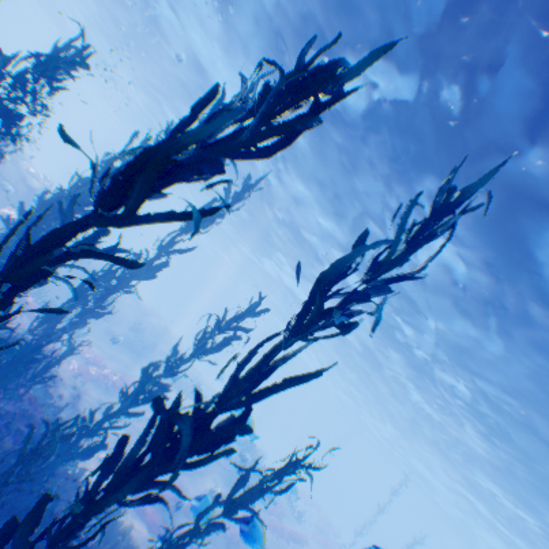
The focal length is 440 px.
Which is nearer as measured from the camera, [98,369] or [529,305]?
[529,305]

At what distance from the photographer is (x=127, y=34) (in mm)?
27882

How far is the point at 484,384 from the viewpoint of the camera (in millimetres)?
17454

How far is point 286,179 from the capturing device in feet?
69.0

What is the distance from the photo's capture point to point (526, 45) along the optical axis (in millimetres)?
7303

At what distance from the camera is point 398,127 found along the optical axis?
37.7 ft

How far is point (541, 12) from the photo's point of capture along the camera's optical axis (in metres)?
6.79

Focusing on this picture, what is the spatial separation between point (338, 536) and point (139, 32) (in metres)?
40.5

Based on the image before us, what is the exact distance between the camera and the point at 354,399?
50102 mm

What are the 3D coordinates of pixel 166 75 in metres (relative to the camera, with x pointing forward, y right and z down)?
(26.52, -6.34, -11.77)

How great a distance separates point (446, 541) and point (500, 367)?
71924 mm

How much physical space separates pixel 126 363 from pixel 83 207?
17.5 m

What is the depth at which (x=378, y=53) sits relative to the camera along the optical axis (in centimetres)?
327

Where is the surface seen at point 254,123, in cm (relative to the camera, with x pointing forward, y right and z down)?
(306, -14, -104)

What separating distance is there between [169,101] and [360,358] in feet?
75.7

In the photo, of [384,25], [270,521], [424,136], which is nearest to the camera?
[384,25]

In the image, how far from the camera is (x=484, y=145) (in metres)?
9.42

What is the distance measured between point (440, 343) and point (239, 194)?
12.4m

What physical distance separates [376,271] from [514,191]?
24.1 feet

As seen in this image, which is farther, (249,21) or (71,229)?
(249,21)

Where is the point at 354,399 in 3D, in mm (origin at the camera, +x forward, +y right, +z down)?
(50102, 9439, 14675)

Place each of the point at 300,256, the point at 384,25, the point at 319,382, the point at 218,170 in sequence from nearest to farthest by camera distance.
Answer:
the point at 218,170, the point at 384,25, the point at 300,256, the point at 319,382

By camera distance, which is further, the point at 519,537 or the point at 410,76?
the point at 519,537
